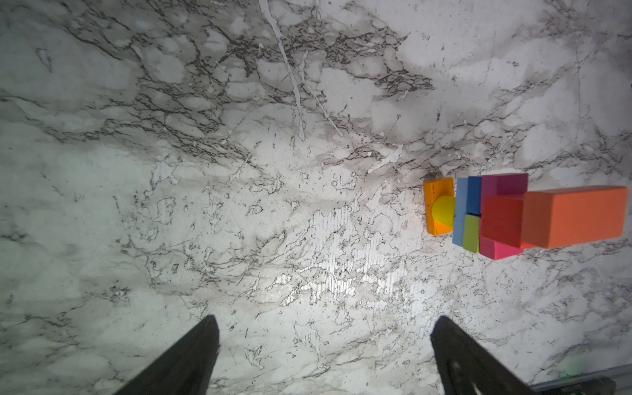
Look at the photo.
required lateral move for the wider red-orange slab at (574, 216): Right
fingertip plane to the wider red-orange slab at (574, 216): 4.5 cm
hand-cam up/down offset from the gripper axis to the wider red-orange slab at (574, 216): Up by 2.6 cm
